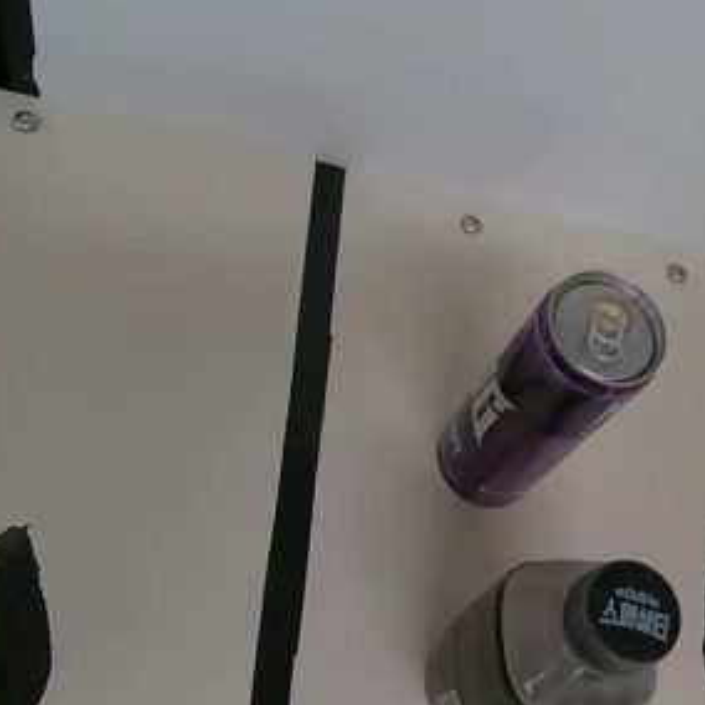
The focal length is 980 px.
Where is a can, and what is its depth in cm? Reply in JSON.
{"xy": [589, 348], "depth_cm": 40.2}
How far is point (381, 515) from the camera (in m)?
0.511
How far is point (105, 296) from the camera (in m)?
0.507
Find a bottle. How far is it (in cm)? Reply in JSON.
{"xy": [552, 654], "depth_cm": 36.5}
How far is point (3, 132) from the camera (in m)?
0.523
